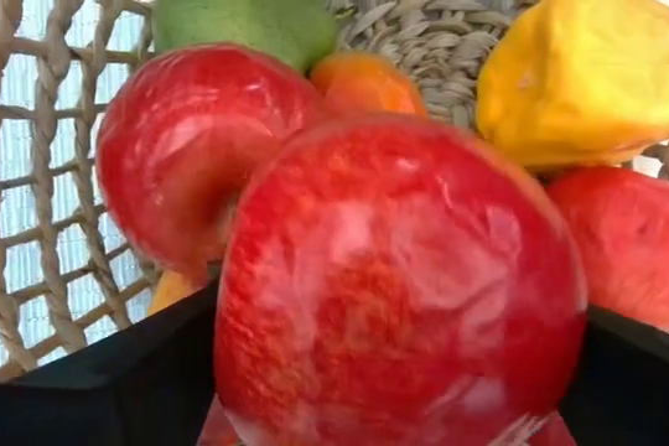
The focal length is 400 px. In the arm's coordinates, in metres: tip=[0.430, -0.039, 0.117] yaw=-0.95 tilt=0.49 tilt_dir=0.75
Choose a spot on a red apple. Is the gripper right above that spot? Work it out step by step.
Red apple: at (400, 285)
Where the gripper would land: (382, 293)
Gap right in the image ≈ 0.002 m
Gap up in the image ≈ 0.002 m
Image right, in the arm's axes = (cos(yaw), sin(yaw)) = (cos(-0.95), sin(-0.95)) = (0.582, -0.813)
Image up, in the arm's axes = (-sin(yaw), cos(yaw)) = (0.813, 0.582)
Move = gap right * image right + gap up * image up = 0.002 * (0.582, -0.813) + 0.002 * (0.813, 0.582) = (0.003, 0.000) m
New position = tip + move = (0.430, -0.039) + (0.003, 0.000) = (0.433, -0.039) m
Distance to move = sqrt(0.003^2 + 0.000^2) = 0.003 m
Lined up (within 0.02 m)? 0.003 < 0.02, so yes
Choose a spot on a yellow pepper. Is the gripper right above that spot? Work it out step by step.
Yellow pepper: at (587, 81)
Where the gripper would land: (382, 293)
Gap right in the image ≈ 0.079 m
Gap up in the image ≈ 0.078 m
Image right, in the arm's axes = (cos(yaw), sin(yaw)) = (cos(-0.95), sin(-0.95)) = (0.582, -0.813)
Image up, in the arm's axes = (-sin(yaw), cos(yaw)) = (0.813, 0.582)
Move = gap right * image right + gap up * image up = 0.079 * (0.582, -0.813) + 0.078 * (0.813, 0.582) = (0.109, -0.019) m
New position = tip + move = (0.430, -0.039) + (0.109, -0.019) = (0.539, -0.058) m
Distance to move = sqrt(0.109^2 + (-0.019)^2) = 0.111 m
Lined up (within 0.02 m)? 0.111 >= 0.02, so no
